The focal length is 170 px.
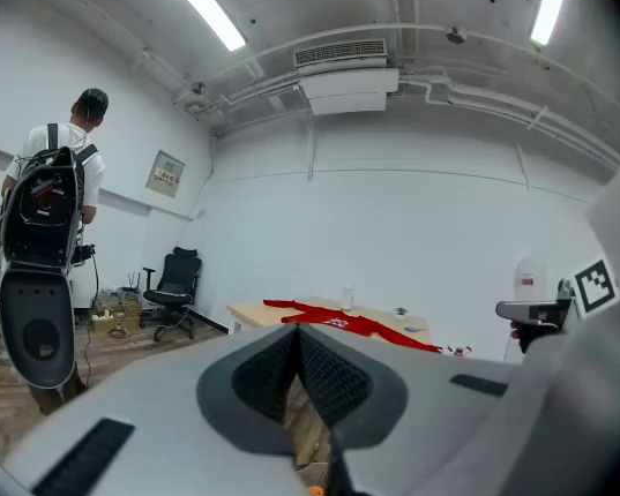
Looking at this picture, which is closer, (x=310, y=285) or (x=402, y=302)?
(x=402, y=302)

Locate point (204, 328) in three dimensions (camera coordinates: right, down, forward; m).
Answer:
(-1.338, 1.062, 1.924)

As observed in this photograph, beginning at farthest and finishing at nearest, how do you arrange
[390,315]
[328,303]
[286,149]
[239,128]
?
[239,128], [286,149], [328,303], [390,315]

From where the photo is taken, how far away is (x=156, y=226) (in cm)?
176.5

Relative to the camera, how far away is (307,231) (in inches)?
71.91

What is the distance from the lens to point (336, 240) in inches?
68.05

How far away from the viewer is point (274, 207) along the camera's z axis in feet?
6.484

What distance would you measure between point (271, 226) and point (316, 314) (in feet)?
4.059

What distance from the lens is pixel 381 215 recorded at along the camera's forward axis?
1.636 metres

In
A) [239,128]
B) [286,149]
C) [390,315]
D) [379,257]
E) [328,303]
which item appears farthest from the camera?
[239,128]

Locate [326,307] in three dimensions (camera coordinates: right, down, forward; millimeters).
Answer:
(126, 452, 1294)

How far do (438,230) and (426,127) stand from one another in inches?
48.46

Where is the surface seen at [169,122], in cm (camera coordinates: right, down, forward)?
(-183.4, -165.8, 155.2)

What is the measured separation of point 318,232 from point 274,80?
1863 millimetres

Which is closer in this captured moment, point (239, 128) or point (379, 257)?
point (379, 257)

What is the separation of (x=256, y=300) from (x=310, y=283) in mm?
662

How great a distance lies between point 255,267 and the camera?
76.55 inches

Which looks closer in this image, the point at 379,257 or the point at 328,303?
the point at 328,303

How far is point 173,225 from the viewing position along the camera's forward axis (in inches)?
78.64

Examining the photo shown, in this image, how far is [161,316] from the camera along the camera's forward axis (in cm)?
171.4

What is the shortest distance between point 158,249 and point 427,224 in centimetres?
314.1

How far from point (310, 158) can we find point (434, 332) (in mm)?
2220

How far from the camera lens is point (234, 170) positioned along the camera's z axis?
224.0cm
